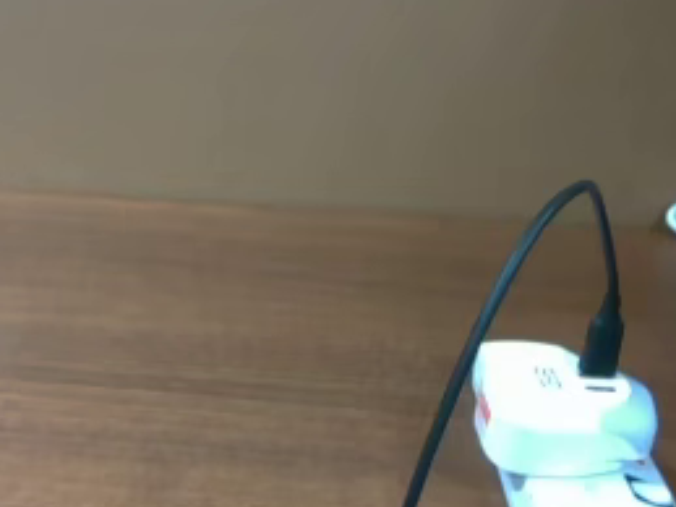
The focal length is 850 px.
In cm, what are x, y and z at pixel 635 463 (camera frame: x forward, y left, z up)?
(37.1, -12.4, -8.8)

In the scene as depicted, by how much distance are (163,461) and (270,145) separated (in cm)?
30.0

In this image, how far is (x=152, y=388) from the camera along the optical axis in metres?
0.427

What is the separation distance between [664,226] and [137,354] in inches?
17.07

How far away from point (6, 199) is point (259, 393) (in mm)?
290

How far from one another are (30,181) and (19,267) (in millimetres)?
122

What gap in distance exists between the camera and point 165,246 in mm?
564

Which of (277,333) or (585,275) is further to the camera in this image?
(585,275)

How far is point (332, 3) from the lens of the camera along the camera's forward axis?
57.8 centimetres

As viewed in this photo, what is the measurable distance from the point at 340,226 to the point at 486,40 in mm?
167

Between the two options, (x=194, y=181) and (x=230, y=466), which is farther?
(x=194, y=181)

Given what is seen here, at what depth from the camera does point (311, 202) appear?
649 millimetres

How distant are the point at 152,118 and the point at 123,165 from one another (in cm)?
4.4

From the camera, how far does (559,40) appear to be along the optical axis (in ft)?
1.982

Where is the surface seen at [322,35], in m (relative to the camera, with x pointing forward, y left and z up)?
(0.588, 0.012, 0.153)

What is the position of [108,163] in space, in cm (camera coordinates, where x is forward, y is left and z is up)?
(62.0, 17.3, 6.8)

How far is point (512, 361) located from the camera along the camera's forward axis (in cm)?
37.5

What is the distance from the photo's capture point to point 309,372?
0.455 metres

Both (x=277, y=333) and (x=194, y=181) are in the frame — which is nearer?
(x=277, y=333)

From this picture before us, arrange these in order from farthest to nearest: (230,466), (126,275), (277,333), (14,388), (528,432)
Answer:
(126,275) → (277,333) → (14,388) → (230,466) → (528,432)

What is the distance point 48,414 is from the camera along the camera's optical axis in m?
0.399

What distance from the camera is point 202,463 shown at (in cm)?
38.2

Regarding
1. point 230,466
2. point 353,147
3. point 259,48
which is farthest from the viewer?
point 353,147
